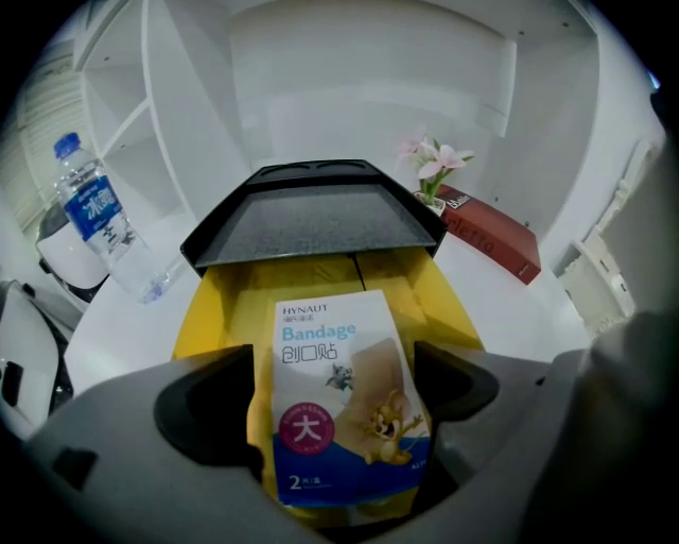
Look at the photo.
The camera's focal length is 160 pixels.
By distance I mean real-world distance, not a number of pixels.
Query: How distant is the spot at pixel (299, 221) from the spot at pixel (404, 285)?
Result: About 4.6 in, straight-line.
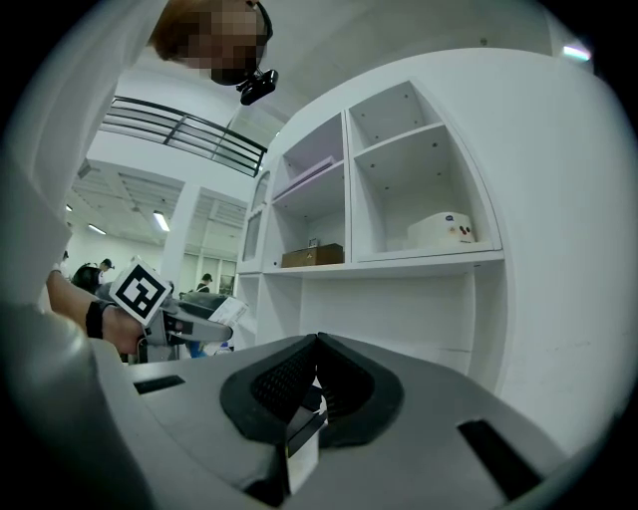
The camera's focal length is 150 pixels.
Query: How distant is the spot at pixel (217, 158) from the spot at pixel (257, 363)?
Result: About 124.8 in, straight-line.
